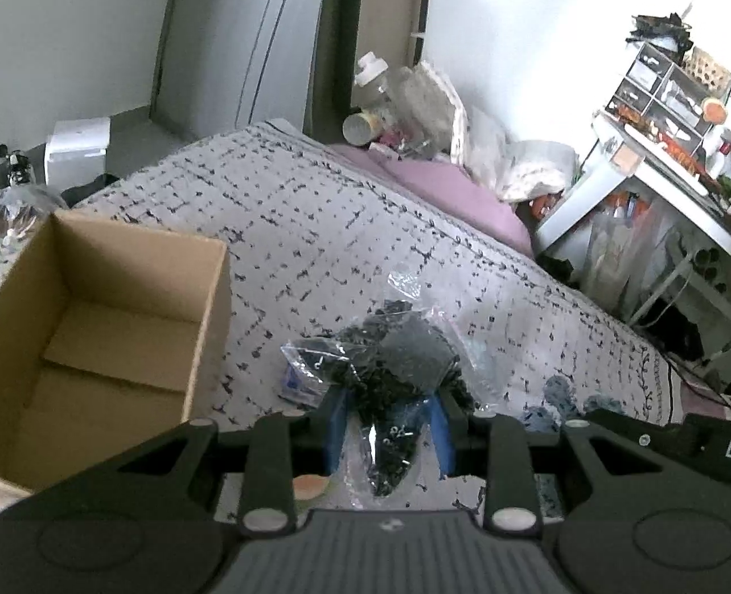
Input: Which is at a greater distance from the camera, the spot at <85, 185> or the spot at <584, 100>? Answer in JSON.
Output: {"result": "spot at <85, 185>"}
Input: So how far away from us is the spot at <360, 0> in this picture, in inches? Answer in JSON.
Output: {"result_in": 23.3}
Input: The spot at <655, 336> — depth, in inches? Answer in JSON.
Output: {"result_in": 33.1}
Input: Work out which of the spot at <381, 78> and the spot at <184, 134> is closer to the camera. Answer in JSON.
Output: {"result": "spot at <381, 78>"}
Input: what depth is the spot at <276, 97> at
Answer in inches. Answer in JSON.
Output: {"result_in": 45.0}
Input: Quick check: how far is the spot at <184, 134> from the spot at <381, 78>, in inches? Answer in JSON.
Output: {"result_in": 38.8}
